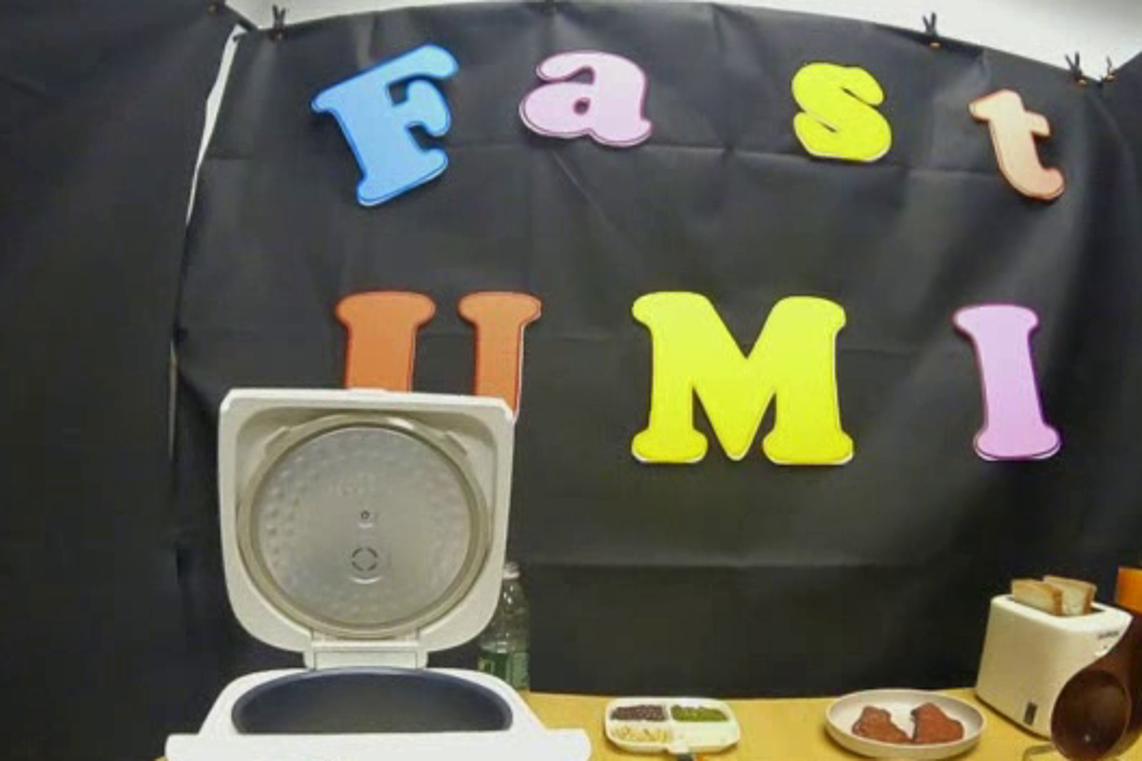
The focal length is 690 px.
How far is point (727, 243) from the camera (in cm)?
107.1
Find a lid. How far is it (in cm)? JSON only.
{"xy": [362, 491], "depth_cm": 51.1}
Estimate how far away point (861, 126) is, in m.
1.057
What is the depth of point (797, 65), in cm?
106.4
